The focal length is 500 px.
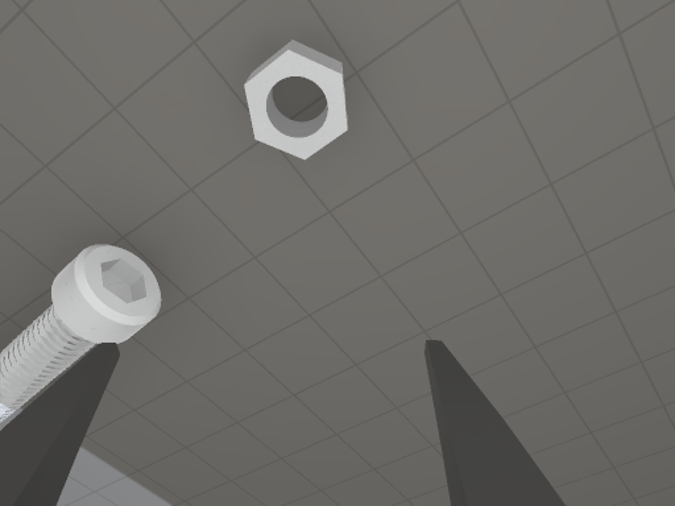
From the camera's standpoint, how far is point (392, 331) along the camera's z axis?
0.638ft

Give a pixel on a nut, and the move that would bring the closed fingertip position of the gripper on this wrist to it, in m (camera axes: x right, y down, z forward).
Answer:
(284, 127), offset (0.001, -0.058, 0.023)

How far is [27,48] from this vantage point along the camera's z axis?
138 mm

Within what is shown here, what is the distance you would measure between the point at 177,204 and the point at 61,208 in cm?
3.9

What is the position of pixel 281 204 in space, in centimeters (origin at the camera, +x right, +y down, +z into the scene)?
(-1.8, -1.6, 16.4)

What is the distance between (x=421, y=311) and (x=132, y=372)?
122 mm

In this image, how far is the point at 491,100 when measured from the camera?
0.477 ft

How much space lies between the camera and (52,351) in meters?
0.168

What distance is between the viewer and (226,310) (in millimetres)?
189

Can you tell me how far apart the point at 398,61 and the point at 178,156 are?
0.072 m

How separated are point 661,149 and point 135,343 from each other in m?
0.197

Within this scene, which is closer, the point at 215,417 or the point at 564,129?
the point at 564,129

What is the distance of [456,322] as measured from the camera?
0.192 metres

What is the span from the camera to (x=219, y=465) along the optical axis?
0.796 feet

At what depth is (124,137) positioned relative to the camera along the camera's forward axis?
152 mm

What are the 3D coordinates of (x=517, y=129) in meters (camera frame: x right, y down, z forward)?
(0.054, -0.037, 0.150)

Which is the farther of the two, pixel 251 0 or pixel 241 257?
pixel 241 257

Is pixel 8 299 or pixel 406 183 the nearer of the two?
pixel 406 183

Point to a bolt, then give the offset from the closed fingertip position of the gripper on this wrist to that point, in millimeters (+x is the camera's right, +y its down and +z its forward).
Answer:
(82, 316), offset (-62, -3, 33)
